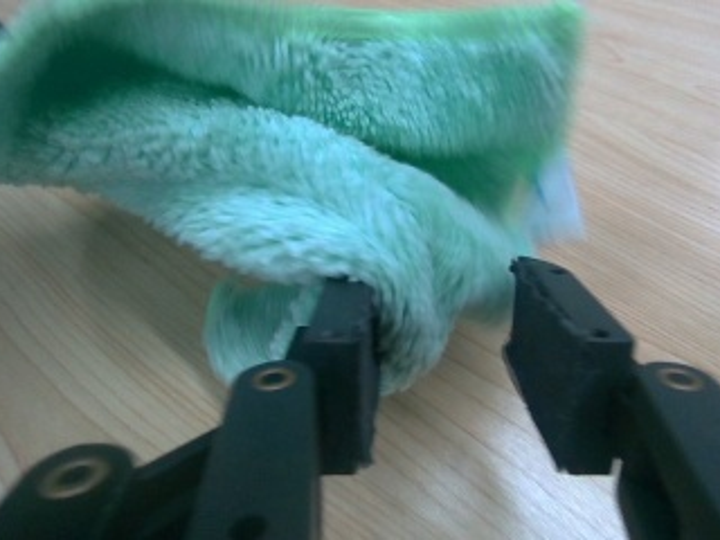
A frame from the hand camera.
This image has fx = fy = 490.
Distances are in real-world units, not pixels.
point-to-point distance the spot at pixel (104, 266)–the spot at pixel (37, 435):
6.5 cm
distance camera to the spot at pixel (37, 435):
15.8 cm
distant one of the spot at pixel (505, 106), the spot at pixel (104, 266):
the spot at pixel (104, 266)
depth to the spot at pixel (235, 21):
11.1 cm
distance the spot at pixel (127, 34) to the spot at pixel (190, 138):
2.7 cm
the spot at pixel (127, 34) depth value:
11.4 cm
the spot at pixel (190, 138) range from camera:
11.4 cm
